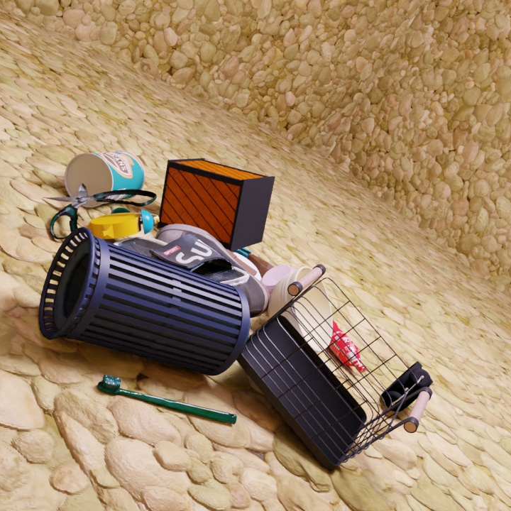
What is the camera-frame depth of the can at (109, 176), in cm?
126.0
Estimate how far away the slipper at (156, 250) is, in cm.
102.3
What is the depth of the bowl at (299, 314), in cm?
115.1
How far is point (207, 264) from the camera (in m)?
1.06
